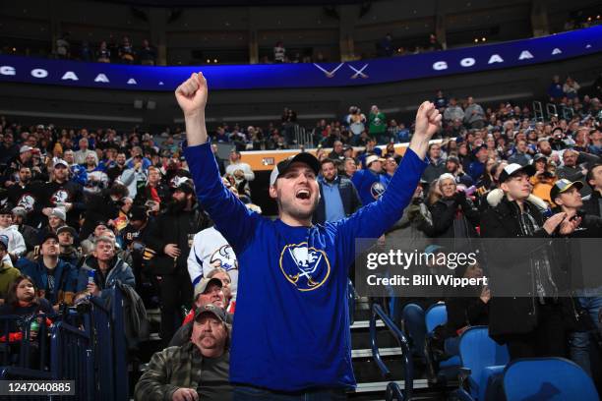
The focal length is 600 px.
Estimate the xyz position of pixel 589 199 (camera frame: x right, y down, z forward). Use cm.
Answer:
(259, -1, 535)

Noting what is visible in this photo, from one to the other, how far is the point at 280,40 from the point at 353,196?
19015mm

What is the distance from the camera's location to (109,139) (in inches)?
584

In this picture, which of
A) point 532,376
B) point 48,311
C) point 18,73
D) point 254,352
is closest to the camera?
point 254,352

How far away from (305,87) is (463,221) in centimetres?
1799

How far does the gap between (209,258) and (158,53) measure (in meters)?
20.5

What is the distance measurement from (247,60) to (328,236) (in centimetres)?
2342

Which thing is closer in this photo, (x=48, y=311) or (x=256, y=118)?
(x=48, y=311)

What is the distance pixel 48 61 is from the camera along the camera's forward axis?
20109 mm

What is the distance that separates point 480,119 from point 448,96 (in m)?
6.53

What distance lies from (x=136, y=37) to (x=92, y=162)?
604 inches

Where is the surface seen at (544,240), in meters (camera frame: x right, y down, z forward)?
(1.55, 0.25, 3.79)

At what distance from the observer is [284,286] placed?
2027 millimetres

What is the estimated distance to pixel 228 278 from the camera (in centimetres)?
458

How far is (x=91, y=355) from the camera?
4027 mm

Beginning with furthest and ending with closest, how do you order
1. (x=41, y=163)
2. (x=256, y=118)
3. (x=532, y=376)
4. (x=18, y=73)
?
(x=256, y=118) → (x=18, y=73) → (x=41, y=163) → (x=532, y=376)

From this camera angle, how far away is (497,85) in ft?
74.3

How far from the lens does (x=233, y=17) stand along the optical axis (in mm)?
24359

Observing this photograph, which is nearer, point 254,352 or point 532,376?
point 254,352

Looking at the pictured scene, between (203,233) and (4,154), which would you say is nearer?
(203,233)

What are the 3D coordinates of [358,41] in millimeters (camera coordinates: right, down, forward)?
(2401, -6629, 24859)

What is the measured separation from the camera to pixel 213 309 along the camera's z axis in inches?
140

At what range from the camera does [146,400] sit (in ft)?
10.5
